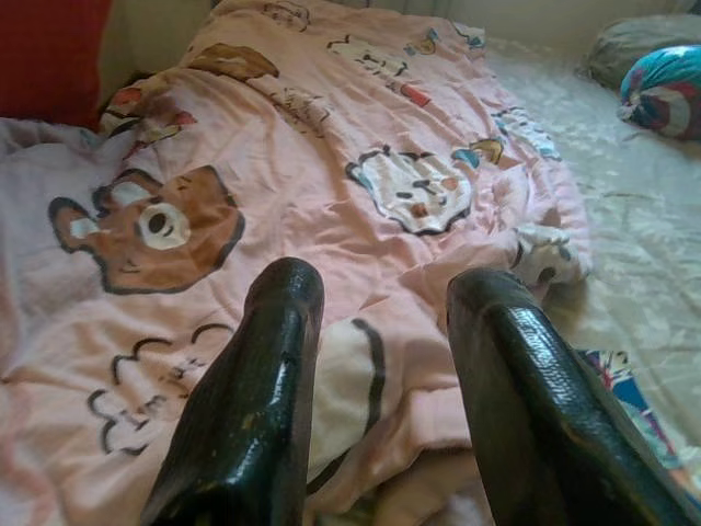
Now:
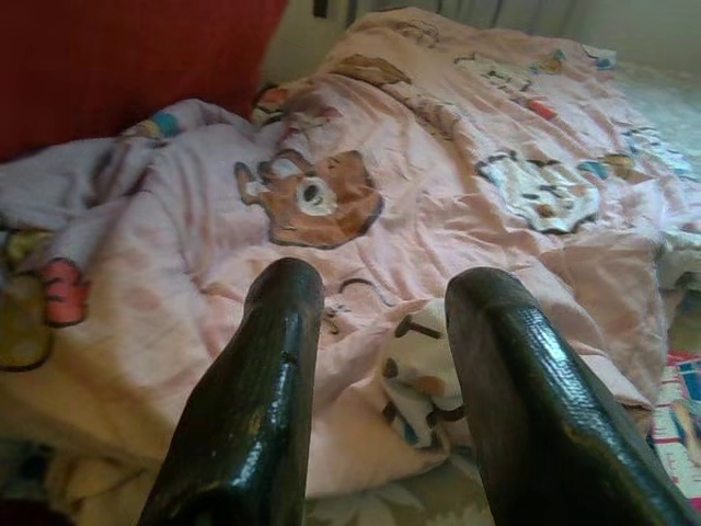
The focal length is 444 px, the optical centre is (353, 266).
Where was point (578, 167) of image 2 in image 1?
[452, 156]
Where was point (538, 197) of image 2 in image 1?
[411, 196]
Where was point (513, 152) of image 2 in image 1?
[386, 147]
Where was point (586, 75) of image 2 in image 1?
[459, 54]
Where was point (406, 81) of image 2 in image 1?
[273, 73]
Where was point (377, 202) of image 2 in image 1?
[236, 224]
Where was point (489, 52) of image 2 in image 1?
[363, 33]
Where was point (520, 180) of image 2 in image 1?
[394, 178]
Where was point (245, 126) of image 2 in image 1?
[84, 141]
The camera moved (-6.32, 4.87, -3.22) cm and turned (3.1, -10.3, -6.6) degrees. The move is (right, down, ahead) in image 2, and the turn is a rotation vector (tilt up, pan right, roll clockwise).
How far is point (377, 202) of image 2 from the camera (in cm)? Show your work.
In image 1: (236, 224)
Lens distortion: small
Without the rotation = (236, 224) rotated by (-3.1, 10.3, 6.6) degrees = (323, 241)
Shift in x = 323 - 377 = -54 px
Pixels from centre = 323 - 353 = -30 px
Depth = (focal length * move right - pixels from centre * move ahead) / shift = (444 * (-6.32) - (-30) * (-3.22)) / (-54) = (-2806.08 - 96.6) / (-54) = -2902.68 / (-54) = 53.8 cm
